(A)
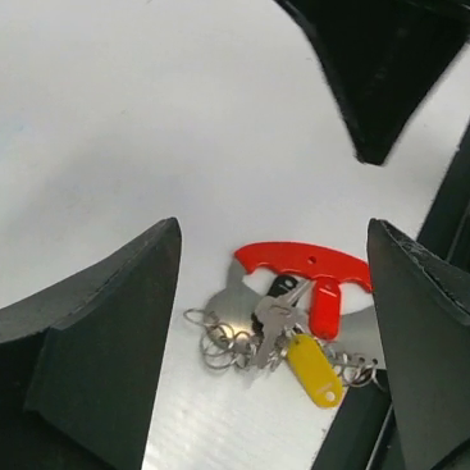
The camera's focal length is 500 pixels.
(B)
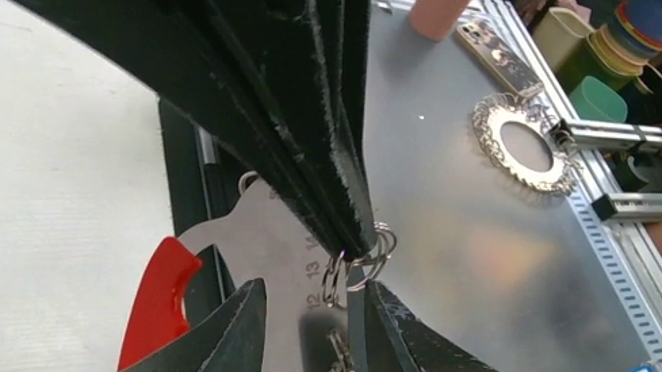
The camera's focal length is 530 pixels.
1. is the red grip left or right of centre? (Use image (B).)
Left.
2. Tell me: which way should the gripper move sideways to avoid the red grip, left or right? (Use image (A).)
Left.
